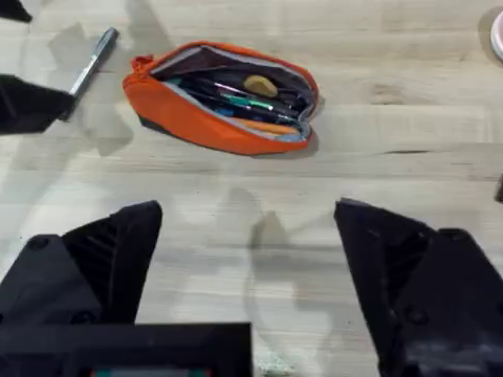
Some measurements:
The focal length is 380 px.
Q: Let's figure out how wide the bag at pixel x=220, y=100 is. Give it in mm. Answer in JSON.
A: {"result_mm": 116}
Q: Find the distance between the bag at pixel x=220, y=100 and the camera. Give it in mm. Answer in JSON.
A: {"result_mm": 454}
Q: how far between the green accent at pixel x=243, y=102 and the bag at pixel x=220, y=100
Give it in mm. Answer in JSON.
A: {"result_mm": 28}
